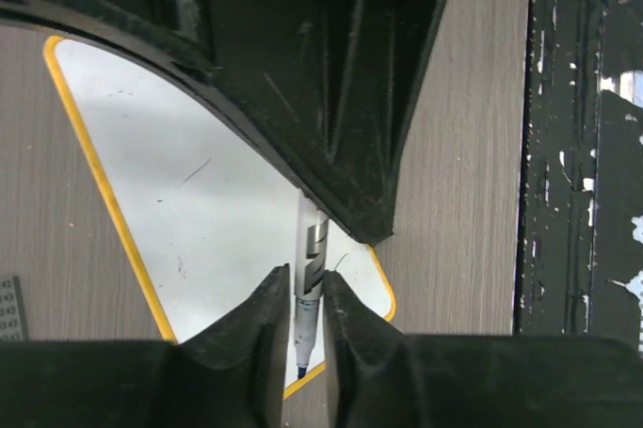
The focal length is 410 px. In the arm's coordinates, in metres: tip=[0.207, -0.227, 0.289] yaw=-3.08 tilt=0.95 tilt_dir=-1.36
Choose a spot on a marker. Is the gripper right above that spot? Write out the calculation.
Marker: pixel (312, 273)
Spot straight below the gripper: (303, 276)
Error right in the picture ≈ 0.006 m
Error up in the picture ≈ 0.003 m
Picture right, in the arm's axes = (cos(yaw), sin(yaw)) = (cos(-3.08), sin(-3.08)) = (-0.998, -0.062)
Picture up, in the arm's axes = (-sin(yaw), cos(yaw)) = (0.062, -0.998)
Move = error right × picture right + error up × picture up = 0.006 × (-0.998, -0.062) + 0.003 × (0.062, -0.998) = (-0.006, -0.003) m
Goal = tip + move = (0.207, -0.227) + (-0.006, -0.003) = (0.201, -0.230) m
Distance to move = √((-0.006)² + (-0.003)²) = 0.007 m
Lined up (within 0.02 m)? 0.007 < 0.02, so yes
